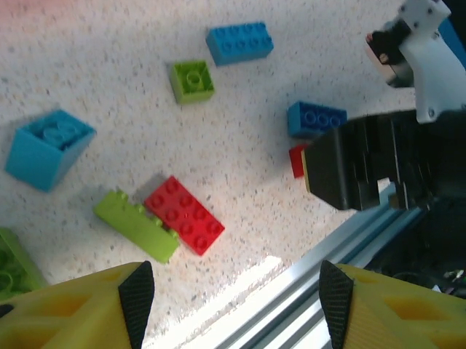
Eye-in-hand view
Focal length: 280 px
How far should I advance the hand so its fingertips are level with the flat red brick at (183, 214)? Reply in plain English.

Looking down the gripper's axis, the fingertips are behind the flat red brick at (183, 214) by 4.7 in.

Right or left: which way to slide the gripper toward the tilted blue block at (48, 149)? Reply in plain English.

Relative to my fingers, the tilted blue block at (48, 149) is on my left.

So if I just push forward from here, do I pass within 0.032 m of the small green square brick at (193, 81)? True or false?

False.

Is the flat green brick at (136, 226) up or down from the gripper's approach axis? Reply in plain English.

To aim directly at the flat green brick at (136, 226), the end effector must shift, in its own frame, down.

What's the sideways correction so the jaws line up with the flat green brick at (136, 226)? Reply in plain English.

The left/right gap between the gripper fingers and the flat green brick at (136, 226) measures 2.8 in left.

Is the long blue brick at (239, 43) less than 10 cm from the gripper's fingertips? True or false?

False.

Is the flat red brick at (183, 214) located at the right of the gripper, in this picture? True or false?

False.

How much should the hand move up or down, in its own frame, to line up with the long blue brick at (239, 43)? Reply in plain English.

The TCP, moving up or down in the tool frame to center on the long blue brick at (239, 43), needs to go 2.4 in up.

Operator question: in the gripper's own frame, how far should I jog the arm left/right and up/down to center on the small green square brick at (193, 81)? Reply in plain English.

The in-plane displacement from the gripper axis to the small green square brick at (193, 81) amounts to 1.6 in left and 1.2 in up.

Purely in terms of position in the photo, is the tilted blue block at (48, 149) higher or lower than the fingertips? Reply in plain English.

In the photo, the tilted blue block at (48, 149) appears higher than the fingertips.

